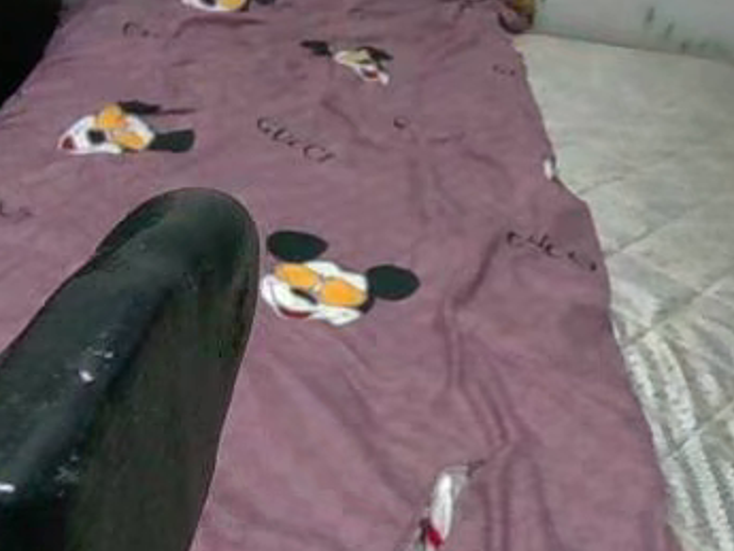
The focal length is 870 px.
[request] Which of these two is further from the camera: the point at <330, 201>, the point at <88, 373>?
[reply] The point at <330, 201>
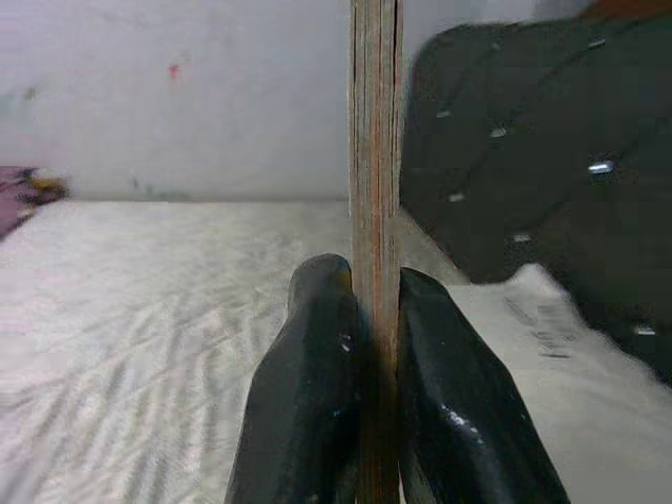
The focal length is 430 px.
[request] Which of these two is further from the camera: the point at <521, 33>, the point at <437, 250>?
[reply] The point at <437, 250>
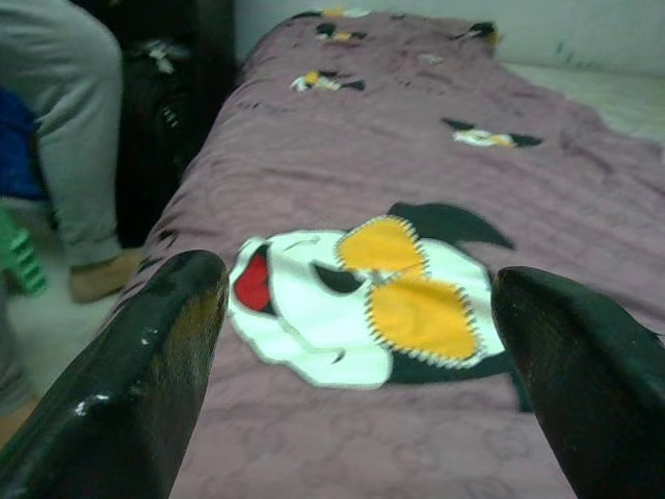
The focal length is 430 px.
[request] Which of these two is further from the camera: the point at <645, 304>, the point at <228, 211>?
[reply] The point at <228, 211>
